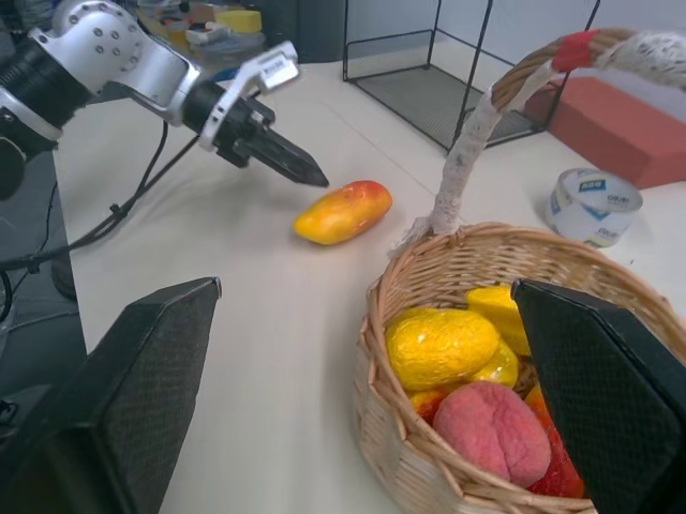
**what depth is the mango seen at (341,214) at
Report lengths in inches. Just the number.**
15.9

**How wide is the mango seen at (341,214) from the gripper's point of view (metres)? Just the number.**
0.048

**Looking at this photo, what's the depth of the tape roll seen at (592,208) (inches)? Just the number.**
16.9

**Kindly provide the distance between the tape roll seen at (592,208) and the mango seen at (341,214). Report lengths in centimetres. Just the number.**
25.8

